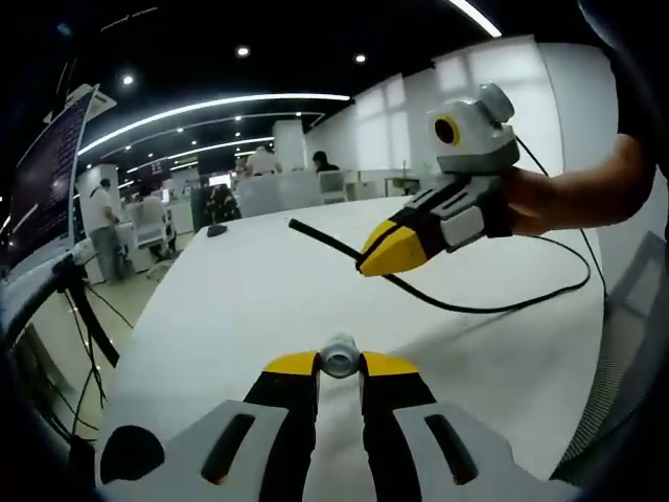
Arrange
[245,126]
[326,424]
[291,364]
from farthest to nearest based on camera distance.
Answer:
[245,126] → [326,424] → [291,364]

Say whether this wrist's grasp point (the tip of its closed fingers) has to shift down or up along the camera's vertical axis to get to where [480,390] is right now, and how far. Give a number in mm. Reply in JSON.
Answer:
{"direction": "down", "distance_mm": 59}

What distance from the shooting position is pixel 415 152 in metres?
3.032

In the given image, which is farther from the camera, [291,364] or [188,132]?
[188,132]

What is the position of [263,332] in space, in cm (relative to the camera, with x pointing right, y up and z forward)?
(-8.7, -9.3, 23.9)

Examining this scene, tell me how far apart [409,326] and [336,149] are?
5588 millimetres

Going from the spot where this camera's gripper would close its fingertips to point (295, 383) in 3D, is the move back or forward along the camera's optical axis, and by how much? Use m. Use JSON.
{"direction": "back", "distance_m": 0.039}

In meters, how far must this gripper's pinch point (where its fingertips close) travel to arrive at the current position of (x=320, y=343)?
0.112

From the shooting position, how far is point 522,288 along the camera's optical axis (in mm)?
261

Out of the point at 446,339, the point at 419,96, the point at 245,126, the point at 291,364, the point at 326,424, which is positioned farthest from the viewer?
the point at 245,126

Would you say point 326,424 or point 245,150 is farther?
point 245,150

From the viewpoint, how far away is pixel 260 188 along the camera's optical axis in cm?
108.7

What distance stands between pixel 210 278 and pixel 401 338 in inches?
14.40

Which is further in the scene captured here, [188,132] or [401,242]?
[188,132]

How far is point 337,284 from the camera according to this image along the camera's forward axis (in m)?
0.338

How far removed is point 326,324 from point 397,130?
12.441 feet

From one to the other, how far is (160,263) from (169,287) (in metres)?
2.856

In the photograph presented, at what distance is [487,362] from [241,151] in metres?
6.618

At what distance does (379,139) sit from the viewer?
12.022 feet

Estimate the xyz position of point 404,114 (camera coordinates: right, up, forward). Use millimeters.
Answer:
(1068, 2246, 2952)

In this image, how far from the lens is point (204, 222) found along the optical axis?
6.952 ft

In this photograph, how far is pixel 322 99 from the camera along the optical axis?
14.295 ft

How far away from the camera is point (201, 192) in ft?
6.716

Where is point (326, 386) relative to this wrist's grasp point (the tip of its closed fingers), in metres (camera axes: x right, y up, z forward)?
(-0.013, -0.056, 0.049)

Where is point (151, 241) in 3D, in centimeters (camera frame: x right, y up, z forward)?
(-230.4, 14.9, 199.2)

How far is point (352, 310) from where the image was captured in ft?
0.901
